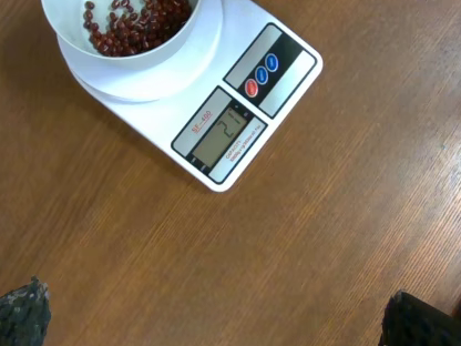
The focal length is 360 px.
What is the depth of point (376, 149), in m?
0.32
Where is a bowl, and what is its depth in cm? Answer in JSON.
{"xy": [68, 1], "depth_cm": 28.5}
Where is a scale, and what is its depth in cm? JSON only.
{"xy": [207, 103], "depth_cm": 31.1}
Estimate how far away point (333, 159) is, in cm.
32.3
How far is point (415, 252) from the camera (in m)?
0.31
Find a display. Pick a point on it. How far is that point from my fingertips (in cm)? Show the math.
Where the fingertips would meet: at (218, 309), depth ≈ 9.5 cm
Display: at (229, 124), depth ≈ 31.3 cm
Ahead = object depth - fingertip depth = 31.3 - 9.5 = 21.8 cm
Right of the fingertips ≈ 0.8 cm
Down from the fingertips ≈ -8.3 cm
Distance = sqrt(ahead^2 + right^2 + down^2) = sqrt(21.8^2 + 0.8^2 + (-8.3)^2) = 23.3 cm
